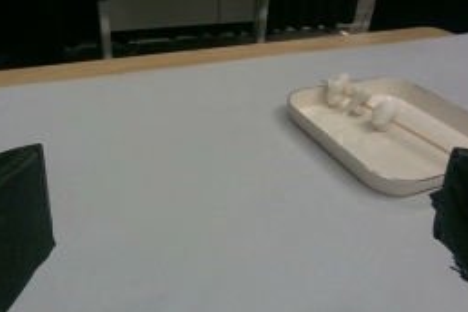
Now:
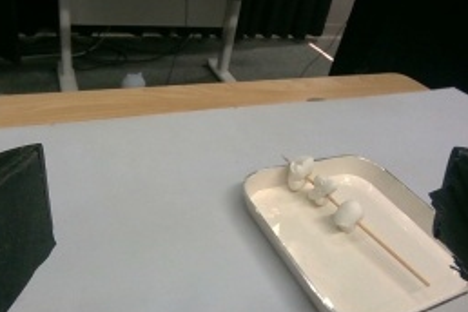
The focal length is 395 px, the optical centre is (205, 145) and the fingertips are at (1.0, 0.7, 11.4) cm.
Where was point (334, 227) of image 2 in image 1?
[372, 128]
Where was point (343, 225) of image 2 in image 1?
[379, 123]
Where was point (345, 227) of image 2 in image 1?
[381, 125]
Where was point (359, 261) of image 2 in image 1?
[397, 149]
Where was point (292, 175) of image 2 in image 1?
[331, 90]
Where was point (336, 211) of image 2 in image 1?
[372, 114]
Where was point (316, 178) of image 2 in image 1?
[352, 90]
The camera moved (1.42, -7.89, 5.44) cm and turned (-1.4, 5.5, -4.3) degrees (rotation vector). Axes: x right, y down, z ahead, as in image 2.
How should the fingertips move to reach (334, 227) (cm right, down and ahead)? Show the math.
Match in image 1: (372, 128)
Lens distortion: small
With the camera's turn undone = (372, 128) rotated by (1.4, -5.5, 4.3) degrees = (330, 130)
Parallax in y = 130 − 227 = -97 px
Pixels from centre = 130 − 145 = -15 px
Depth = (focal length × move down − pixels from centre × move ahead) / parallax = (395 × (-7.89) − (-15) × 5.44) / (-97) = (-3116.55 − (-81.6)) / (-97) = -3034.95 / (-97) = 31.3 cm
Right of the camera = (x − centre x) × depth / focal length = (334 − 205) × 31.3 / 395 = 10.2 cm
Down from the camera = (y − centre y) × depth / focal length = (227 − 145) × 31.3 / 395 = 6.5 cm
From the fingertips = (right, down, depth) − fingertips = (10.2, 6.5, 31.3) − (1.0, 0.7, 11.4) = (9.2, 5.8, 19.9) cm
Between the fingers? no
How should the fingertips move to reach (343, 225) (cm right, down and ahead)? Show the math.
Match in image 1: (379, 123)
Lens distortion: small
With the camera's turn undone = (379, 123) rotated by (1.4, -5.5, 4.3) degrees = (337, 126)
Parallax in y = 126 − 225 = -99 px
Pixels from centre = 126 − 145 = -19 px
Depth = (focal length × move down − pixels from centre × move ahead) / parallax = (395 × (-7.89) − (-19) × 5.44) / (-99) = (-3116.55 − (-103.36)) / (-99) = -3013.19 / (-99) = 30.4 cm
Right of the camera = (x − centre x) × depth / focal length = (343 − 205) × 30.4 / 395 = 10.6 cm
Down from the camera = (y − centre y) × depth / focal length = (225 − 145) × 30.4 / 395 = 6.2 cm
From the fingertips = (right, down, depth) − fingertips = (10.6, 6.2, 30.4) − (1.0, 0.7, 11.4) = (9.6, 5.5, 19.0) cm
Between the fingers? no
